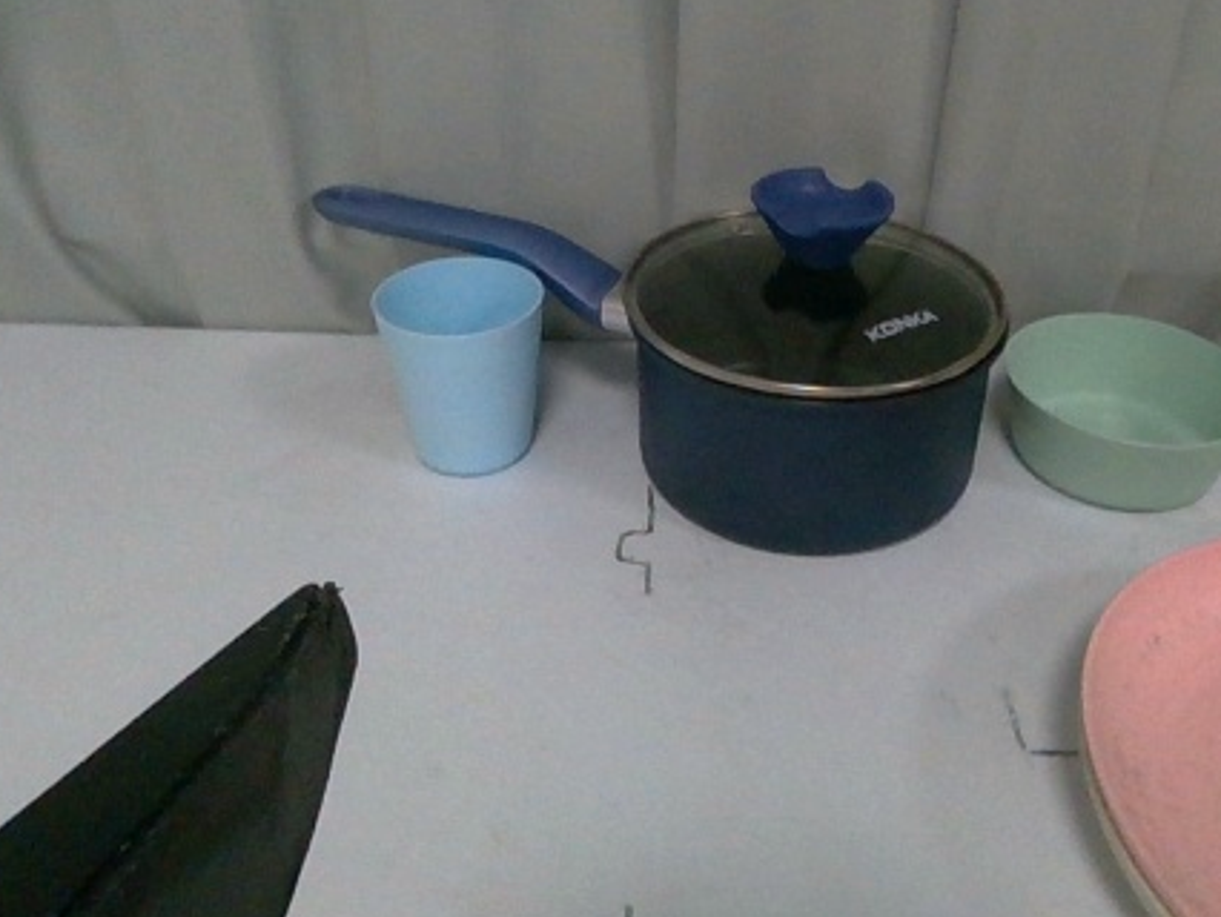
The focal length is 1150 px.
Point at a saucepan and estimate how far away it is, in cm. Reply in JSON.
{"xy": [858, 422], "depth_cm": 45.5}
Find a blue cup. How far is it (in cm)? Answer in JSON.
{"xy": [451, 310], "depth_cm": 55.9}
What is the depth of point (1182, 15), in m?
0.515
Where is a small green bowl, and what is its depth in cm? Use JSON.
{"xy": [1127, 411], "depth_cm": 59.5}
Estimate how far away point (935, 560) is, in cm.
50.1
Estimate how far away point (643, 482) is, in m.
0.547
